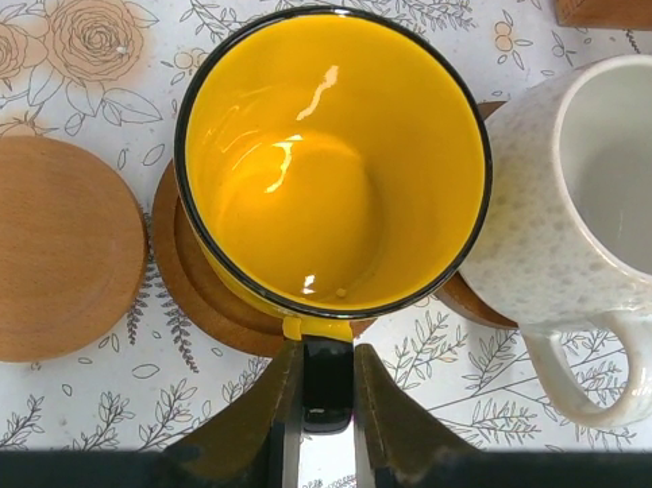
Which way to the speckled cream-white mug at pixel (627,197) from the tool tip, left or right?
Right
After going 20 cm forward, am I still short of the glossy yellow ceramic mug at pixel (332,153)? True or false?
False
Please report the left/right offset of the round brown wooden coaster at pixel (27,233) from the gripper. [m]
Left: 0.119 m
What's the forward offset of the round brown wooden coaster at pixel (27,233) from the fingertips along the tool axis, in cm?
6.6 cm
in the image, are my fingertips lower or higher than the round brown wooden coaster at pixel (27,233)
Lower
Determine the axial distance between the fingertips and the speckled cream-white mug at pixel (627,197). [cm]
8.3 cm
